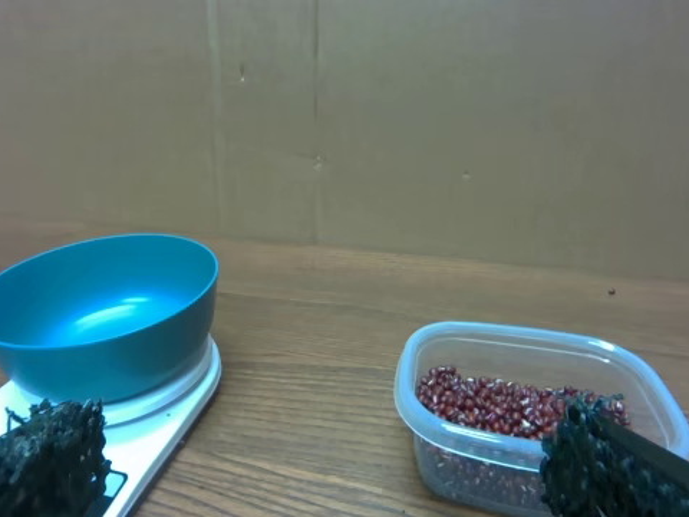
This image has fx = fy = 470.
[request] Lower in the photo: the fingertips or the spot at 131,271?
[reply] The fingertips
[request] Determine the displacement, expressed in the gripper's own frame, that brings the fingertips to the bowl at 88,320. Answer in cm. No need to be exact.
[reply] Left 21 centimetres / down 14 centimetres / forward 26 centimetres
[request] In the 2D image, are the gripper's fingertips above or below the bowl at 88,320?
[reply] Below
